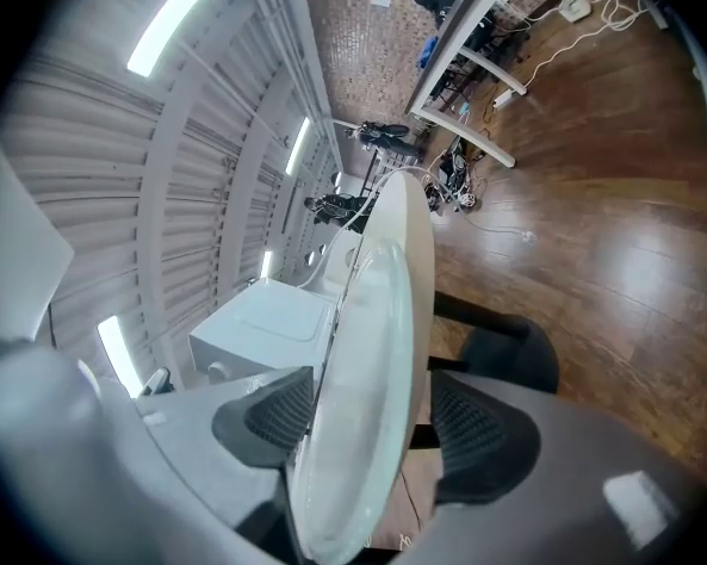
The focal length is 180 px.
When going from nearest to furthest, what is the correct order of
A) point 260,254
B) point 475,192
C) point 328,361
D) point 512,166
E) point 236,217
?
1. point 328,361
2. point 512,166
3. point 475,192
4. point 236,217
5. point 260,254

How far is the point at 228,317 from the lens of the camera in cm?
28.7

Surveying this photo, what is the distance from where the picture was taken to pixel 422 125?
2.704 metres

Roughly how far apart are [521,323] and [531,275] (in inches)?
8.37

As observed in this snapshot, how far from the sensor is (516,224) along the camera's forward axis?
2.151 feet

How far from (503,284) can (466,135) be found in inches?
31.05

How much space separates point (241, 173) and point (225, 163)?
0.937ft

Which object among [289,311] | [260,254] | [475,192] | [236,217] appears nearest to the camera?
[289,311]

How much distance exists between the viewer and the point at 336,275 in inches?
21.39

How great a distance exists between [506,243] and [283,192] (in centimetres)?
447.2

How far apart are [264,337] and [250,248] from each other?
13.407 feet

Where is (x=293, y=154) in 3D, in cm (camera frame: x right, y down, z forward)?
(-108.7, -225.9, 277.2)

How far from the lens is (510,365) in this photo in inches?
18.94

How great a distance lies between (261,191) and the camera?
10.608 feet

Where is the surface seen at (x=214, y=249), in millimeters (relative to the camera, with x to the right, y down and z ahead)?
(-2205, -515, 2488)

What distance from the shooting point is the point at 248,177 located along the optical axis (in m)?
2.304

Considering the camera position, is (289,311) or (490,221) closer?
(289,311)

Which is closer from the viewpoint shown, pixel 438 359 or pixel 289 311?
pixel 289 311

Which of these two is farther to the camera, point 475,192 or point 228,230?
point 228,230

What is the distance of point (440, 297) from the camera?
1.507ft

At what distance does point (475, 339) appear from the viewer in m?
0.717

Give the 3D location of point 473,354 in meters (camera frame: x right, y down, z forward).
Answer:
(0.541, 0.329, 0.684)

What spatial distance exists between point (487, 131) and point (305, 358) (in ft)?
6.237
